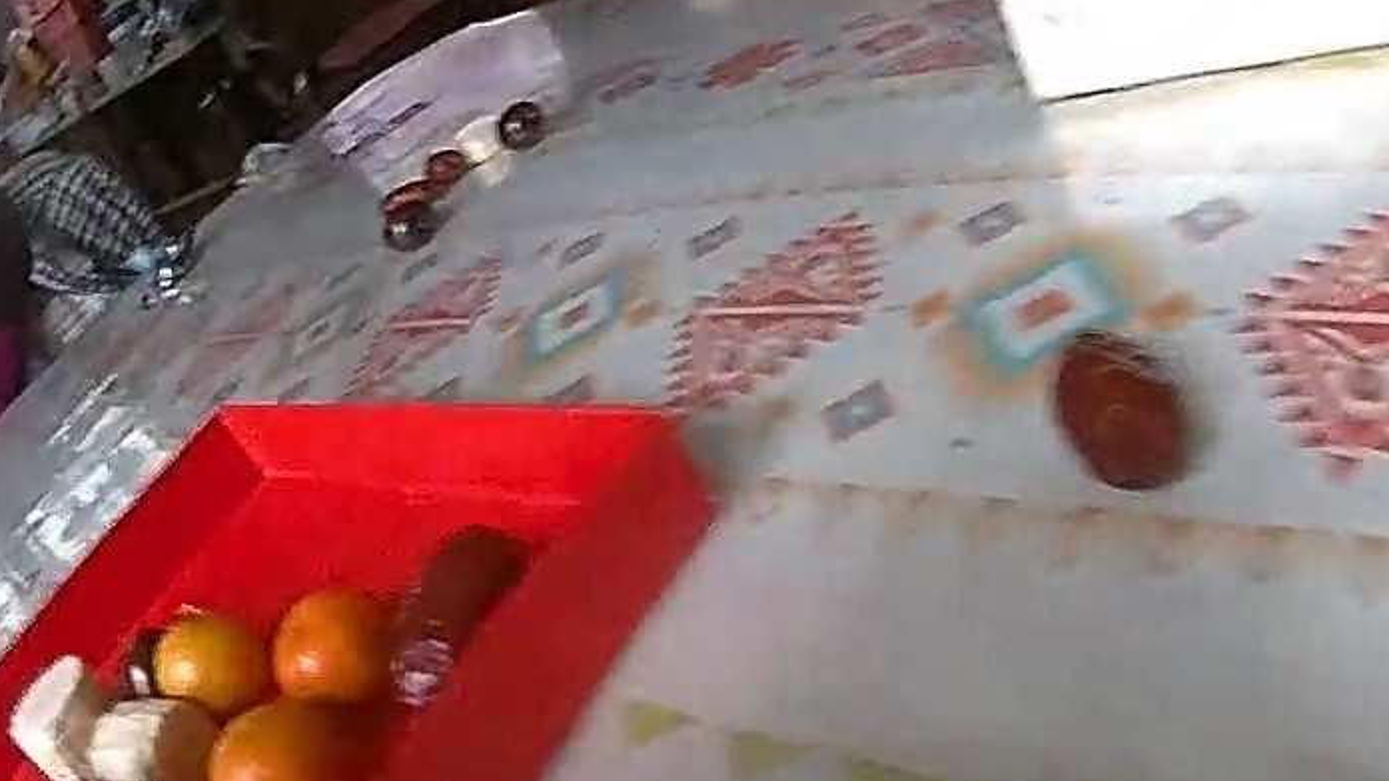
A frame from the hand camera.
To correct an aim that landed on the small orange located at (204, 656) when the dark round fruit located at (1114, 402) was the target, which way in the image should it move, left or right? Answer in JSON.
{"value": "right"}
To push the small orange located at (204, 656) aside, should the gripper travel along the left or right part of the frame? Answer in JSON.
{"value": "left"}
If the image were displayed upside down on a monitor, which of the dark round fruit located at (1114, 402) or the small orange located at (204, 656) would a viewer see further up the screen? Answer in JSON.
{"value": "the small orange"}
